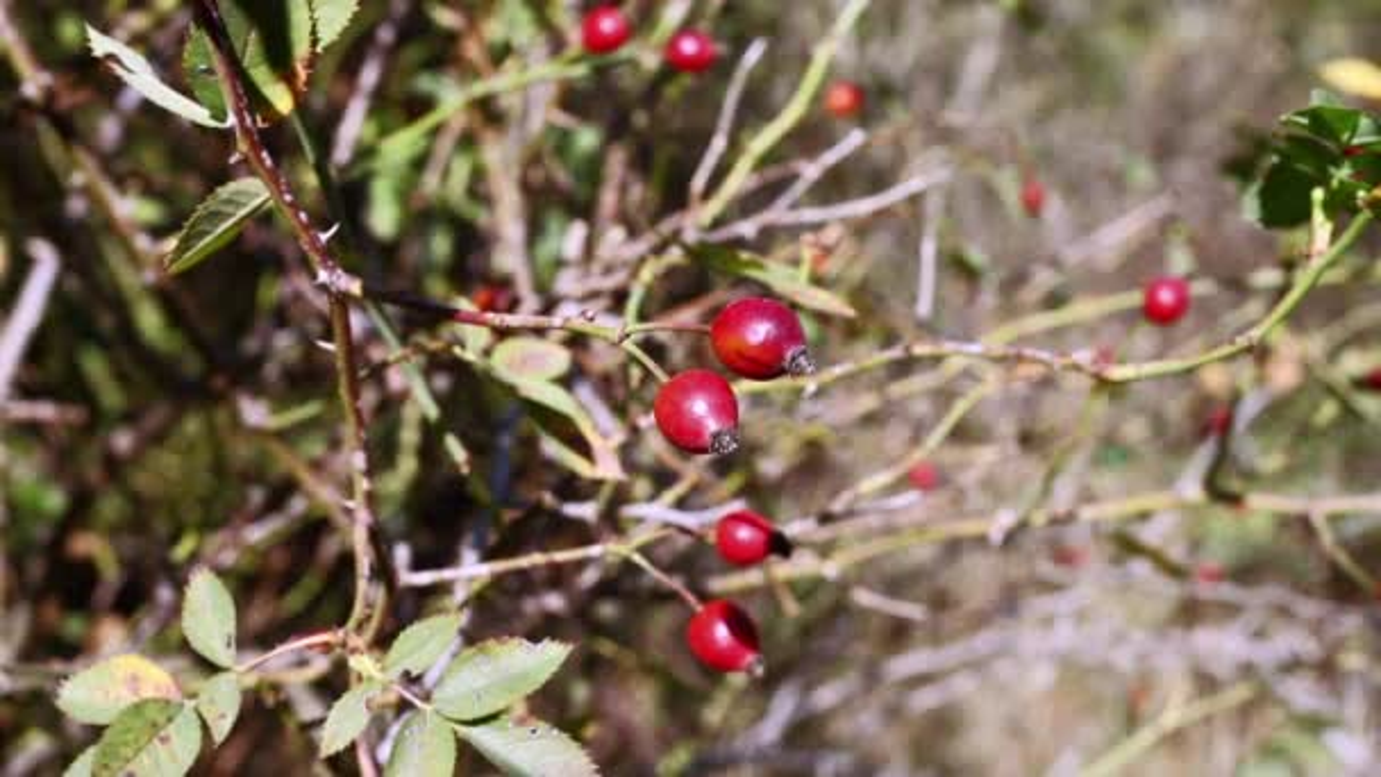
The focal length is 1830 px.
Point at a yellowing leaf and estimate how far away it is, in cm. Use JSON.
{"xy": [114, 689], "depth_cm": 26.1}
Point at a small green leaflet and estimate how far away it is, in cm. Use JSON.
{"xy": [146, 80], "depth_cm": 23.7}
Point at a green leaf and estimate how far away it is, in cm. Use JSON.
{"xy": [771, 278], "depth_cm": 29.6}
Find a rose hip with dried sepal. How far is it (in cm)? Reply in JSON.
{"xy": [759, 339], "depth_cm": 22.8}
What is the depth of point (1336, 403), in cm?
39.5
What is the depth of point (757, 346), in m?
0.23
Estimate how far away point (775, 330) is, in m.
0.23
